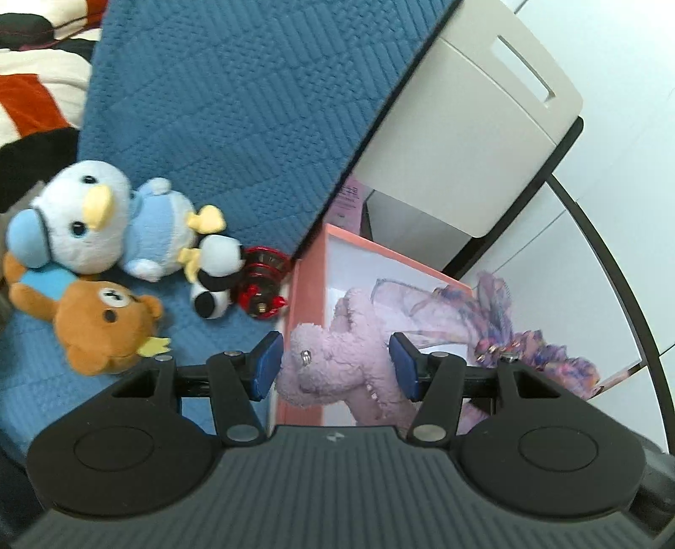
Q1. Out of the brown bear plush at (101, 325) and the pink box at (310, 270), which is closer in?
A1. The brown bear plush.

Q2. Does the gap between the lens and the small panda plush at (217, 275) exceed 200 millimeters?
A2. Yes.

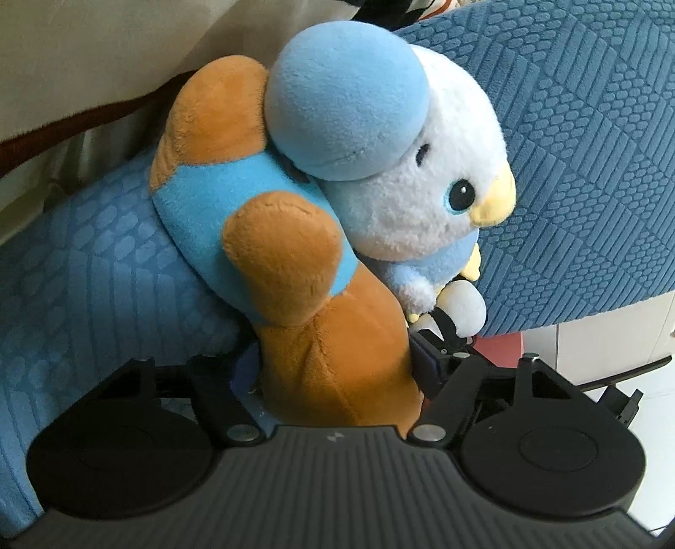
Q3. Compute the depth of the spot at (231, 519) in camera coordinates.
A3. ~41 millimeters.

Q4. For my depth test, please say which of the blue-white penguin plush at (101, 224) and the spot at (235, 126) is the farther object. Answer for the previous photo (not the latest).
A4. The spot at (235, 126).

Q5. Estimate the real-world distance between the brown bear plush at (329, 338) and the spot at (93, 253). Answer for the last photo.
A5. ~99 millimeters.

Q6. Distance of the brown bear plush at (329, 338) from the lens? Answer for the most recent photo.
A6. ~118 millimeters.

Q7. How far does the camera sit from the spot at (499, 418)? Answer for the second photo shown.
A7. ~66 millimeters.

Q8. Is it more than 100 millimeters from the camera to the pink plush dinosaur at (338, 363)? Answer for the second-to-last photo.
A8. Yes.

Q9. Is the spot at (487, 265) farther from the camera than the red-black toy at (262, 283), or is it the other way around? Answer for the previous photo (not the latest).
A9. The spot at (487, 265).

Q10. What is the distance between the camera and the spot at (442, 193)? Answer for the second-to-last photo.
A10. ~497 millimeters.

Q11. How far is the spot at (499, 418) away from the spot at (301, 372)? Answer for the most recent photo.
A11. ~75 millimeters.

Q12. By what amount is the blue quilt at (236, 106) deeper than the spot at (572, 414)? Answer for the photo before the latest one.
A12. ~267 millimeters.

